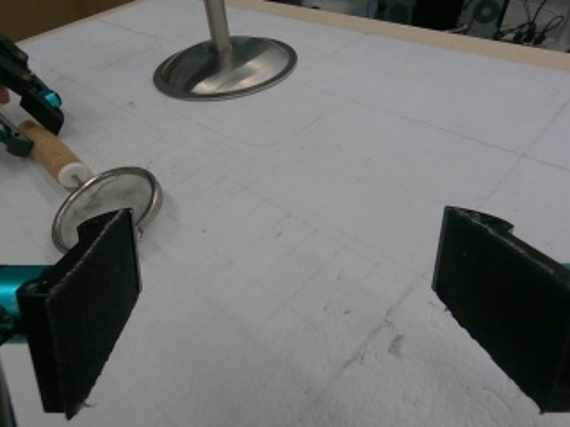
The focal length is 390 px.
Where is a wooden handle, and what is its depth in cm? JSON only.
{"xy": [68, 169], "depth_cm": 26.7}
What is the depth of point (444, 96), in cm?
30.4
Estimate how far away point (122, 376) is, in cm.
17.1
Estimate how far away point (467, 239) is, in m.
0.086
